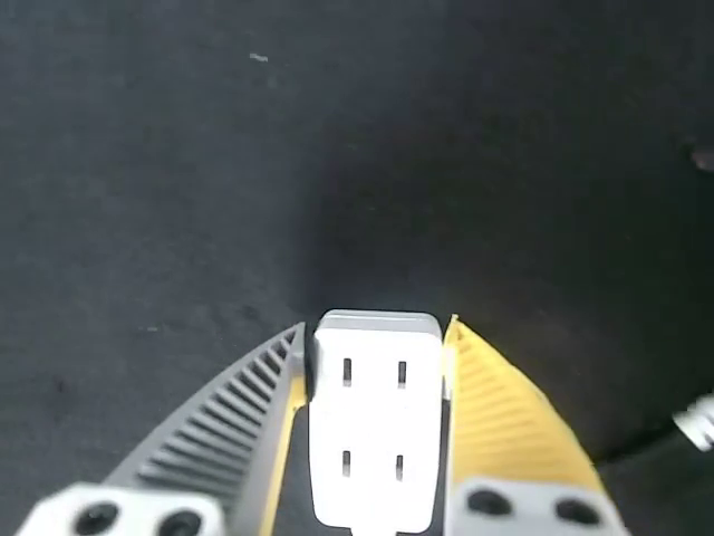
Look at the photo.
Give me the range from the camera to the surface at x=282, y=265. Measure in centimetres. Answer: 11.5
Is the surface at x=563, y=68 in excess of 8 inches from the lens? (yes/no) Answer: No.
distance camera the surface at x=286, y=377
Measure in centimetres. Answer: 10.5
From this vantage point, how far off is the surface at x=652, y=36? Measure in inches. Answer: 3.8
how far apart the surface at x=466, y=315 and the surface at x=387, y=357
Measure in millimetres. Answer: 22
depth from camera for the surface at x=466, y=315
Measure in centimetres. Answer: 11.7
